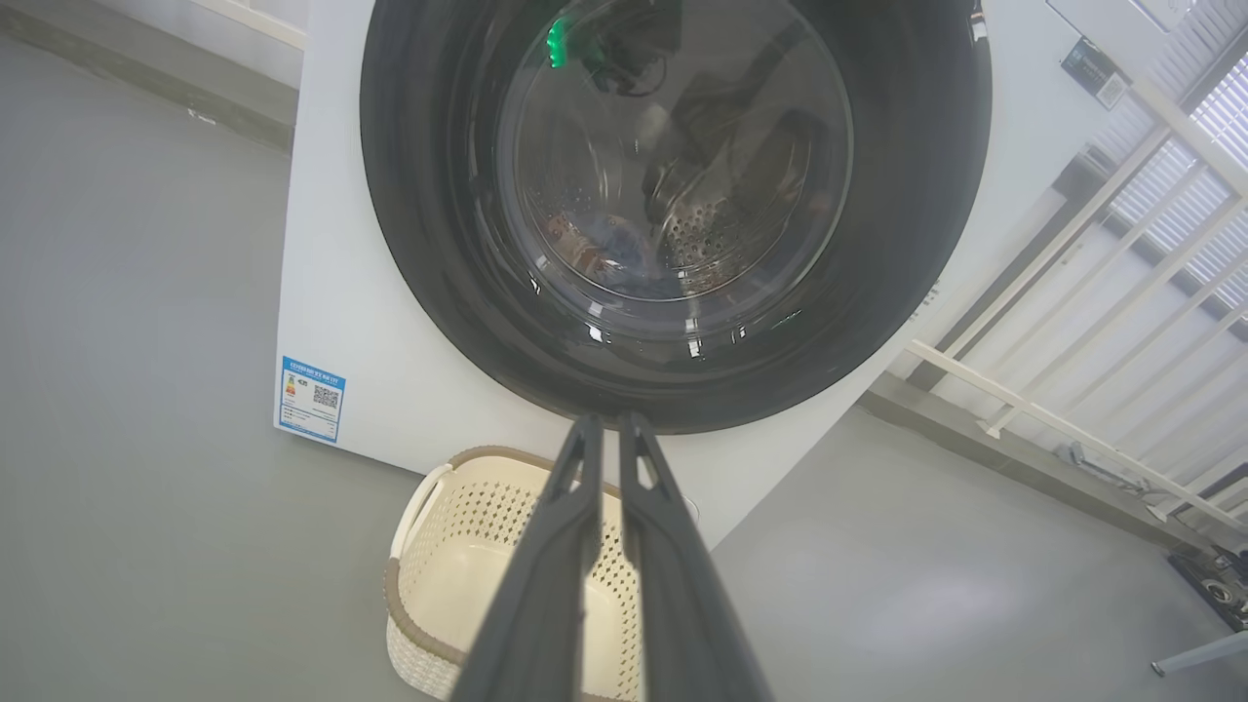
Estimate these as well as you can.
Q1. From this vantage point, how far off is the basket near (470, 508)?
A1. Depth: 56.3 centimeters.

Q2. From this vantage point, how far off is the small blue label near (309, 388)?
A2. Depth: 52.3 centimeters.

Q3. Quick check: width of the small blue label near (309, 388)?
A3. The small blue label near (309, 388): about 7.2 centimeters.

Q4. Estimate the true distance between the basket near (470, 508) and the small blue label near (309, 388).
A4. Roughly 22.6 centimeters in a straight line.

